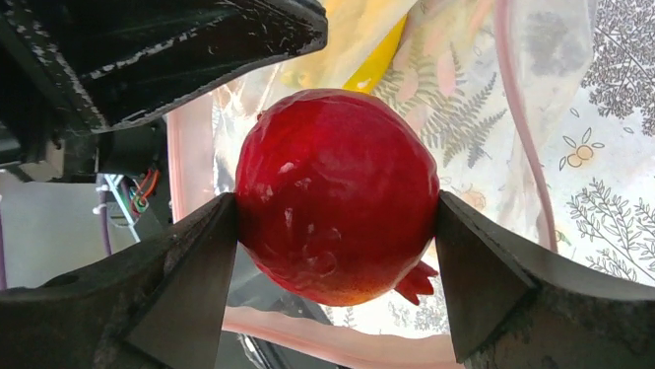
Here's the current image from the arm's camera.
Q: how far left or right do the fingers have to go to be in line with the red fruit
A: About 0.1 cm right.
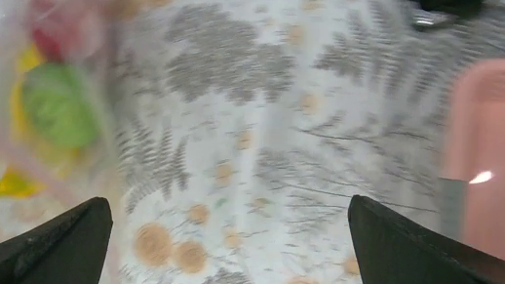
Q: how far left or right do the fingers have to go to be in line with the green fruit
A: About 13.6 cm left.
